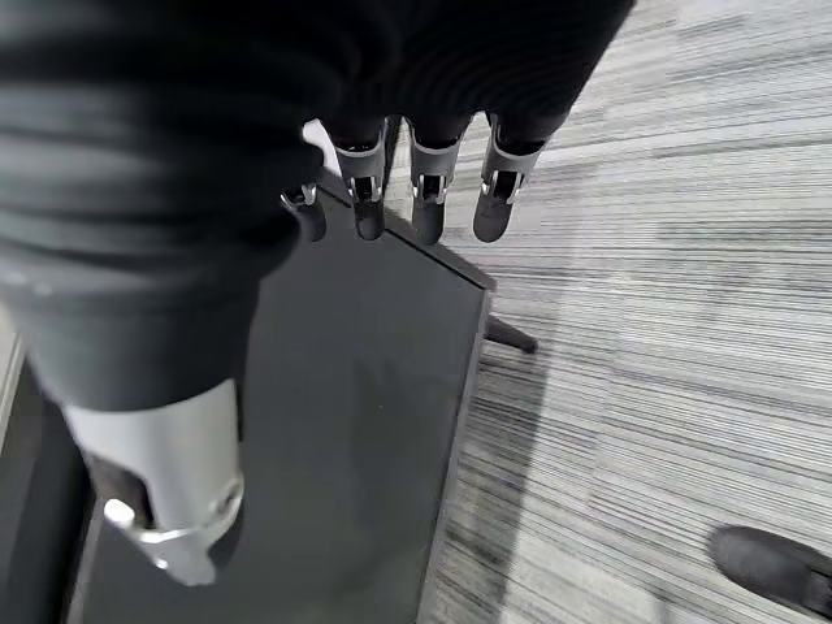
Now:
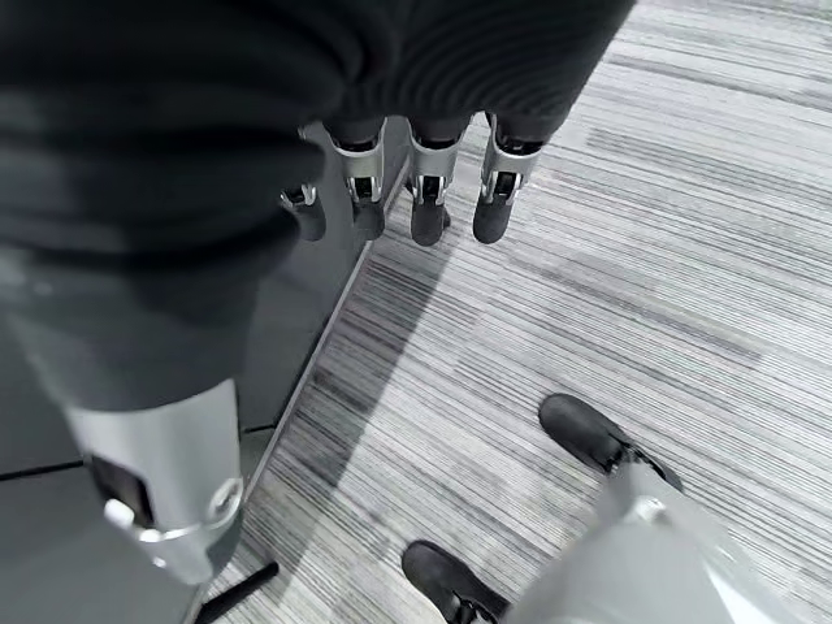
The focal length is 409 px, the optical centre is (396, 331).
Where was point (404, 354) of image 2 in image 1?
[527, 493]
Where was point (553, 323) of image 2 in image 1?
[689, 435]
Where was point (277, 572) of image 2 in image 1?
out of view
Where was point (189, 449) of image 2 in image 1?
on the gripper
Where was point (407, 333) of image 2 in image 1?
[524, 468]
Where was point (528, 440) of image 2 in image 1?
[706, 585]
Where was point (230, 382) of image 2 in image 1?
on the gripper
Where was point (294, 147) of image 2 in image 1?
on the gripper
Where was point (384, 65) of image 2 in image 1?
on the gripper
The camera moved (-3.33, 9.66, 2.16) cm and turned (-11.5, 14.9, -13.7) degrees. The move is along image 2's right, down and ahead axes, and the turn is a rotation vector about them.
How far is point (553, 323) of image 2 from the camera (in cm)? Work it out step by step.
Match in image 1: (689, 435)
Lens distortion: small
Without the rotation = (689, 435) rotated by (11.5, -14.9, 13.7) degrees = (526, 388)
Parallax in y = 388 - 323 = 65 px
Pixels from centre = 388 - 331 = 57 px
Depth = (focal length * move down - pixels from centre * move ahead) / parallax = (409 * 9.66 - 57 * 2.16) / 65 = (3950.94 - 123.12) / 65 = 3827.82 / 65 = 58.9 cm
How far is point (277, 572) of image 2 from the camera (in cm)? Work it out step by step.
Match in image 1: out of view, so can't triangulate
Depth ≈ 69.1 cm
